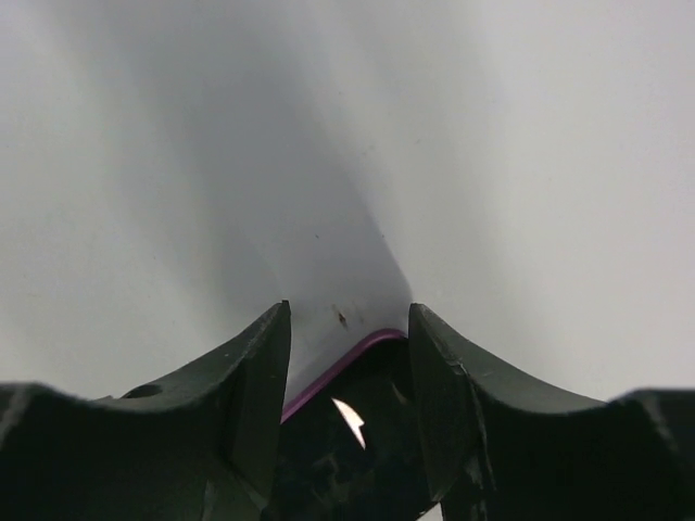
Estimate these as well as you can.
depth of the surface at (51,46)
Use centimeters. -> Estimated at 12.4 cm.
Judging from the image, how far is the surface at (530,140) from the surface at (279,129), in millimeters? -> About 81 mm.
